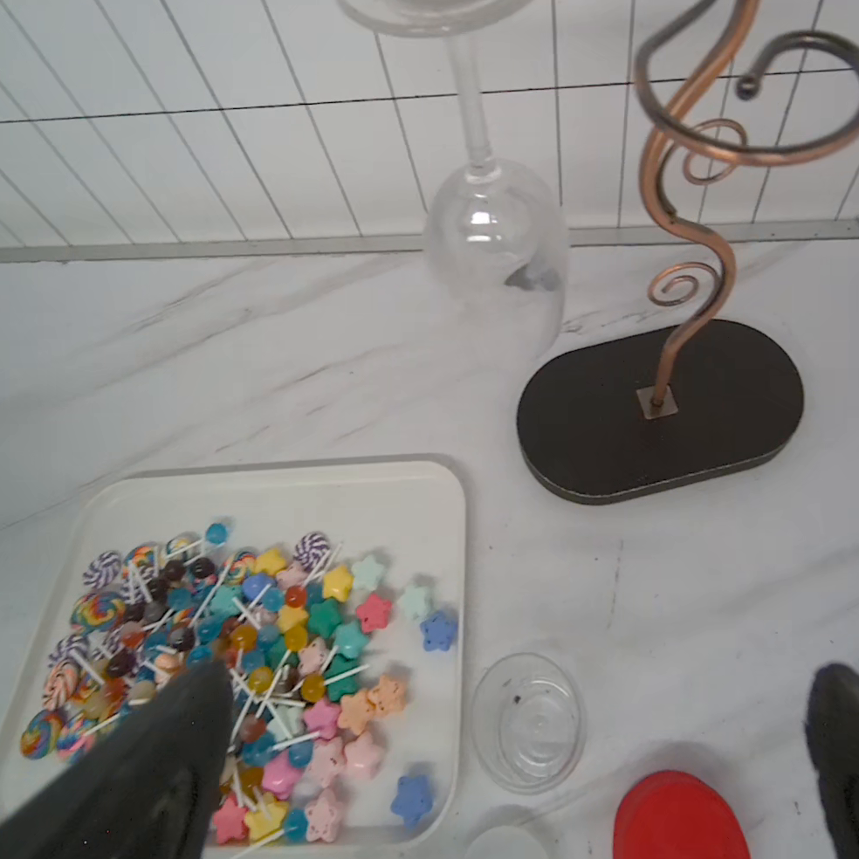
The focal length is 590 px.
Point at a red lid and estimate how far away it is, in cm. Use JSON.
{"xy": [681, 832], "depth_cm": 30.9}
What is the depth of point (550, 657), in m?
0.383
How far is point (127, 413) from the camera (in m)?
0.519
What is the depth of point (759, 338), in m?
0.468
